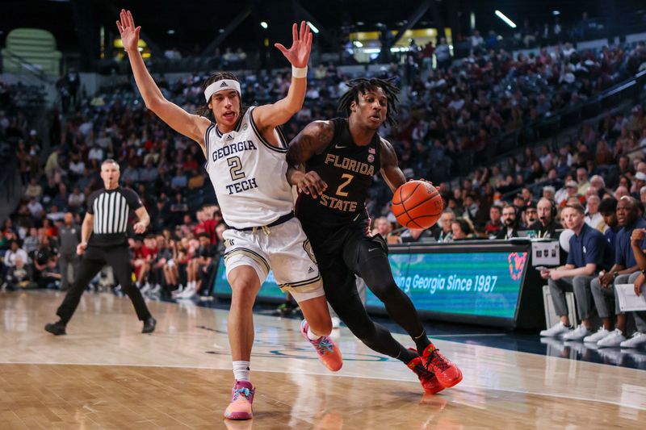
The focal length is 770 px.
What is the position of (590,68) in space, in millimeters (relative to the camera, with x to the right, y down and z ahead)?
(6767, -3695, 19344)

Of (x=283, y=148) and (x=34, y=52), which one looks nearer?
(x=283, y=148)

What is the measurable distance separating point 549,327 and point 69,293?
5459mm

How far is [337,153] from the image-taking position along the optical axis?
495cm

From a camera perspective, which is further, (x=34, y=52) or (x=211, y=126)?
(x=34, y=52)

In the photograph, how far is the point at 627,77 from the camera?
1816 cm

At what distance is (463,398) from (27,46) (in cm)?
3263

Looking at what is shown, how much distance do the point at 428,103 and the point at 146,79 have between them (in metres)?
17.7

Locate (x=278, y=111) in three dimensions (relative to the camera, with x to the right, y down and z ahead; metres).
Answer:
(-0.26, -0.61, 4.54)

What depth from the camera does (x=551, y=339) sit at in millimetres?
8086

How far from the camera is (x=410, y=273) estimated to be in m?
10.4

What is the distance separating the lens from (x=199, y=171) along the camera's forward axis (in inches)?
896

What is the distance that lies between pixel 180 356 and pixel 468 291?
402 centimetres

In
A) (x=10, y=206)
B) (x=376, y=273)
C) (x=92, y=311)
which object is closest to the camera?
(x=376, y=273)

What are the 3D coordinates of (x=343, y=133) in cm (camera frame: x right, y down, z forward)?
(13, -53, 499)

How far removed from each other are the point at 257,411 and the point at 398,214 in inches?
60.5

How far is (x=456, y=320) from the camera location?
953 cm

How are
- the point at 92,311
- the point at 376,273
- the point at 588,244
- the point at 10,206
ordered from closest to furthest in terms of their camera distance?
the point at 376,273 < the point at 588,244 < the point at 92,311 < the point at 10,206

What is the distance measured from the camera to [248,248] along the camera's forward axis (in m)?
4.64

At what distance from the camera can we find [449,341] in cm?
792

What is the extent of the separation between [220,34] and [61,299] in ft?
66.9

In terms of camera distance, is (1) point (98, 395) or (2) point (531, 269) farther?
(2) point (531, 269)

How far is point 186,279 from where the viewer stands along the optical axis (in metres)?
16.2
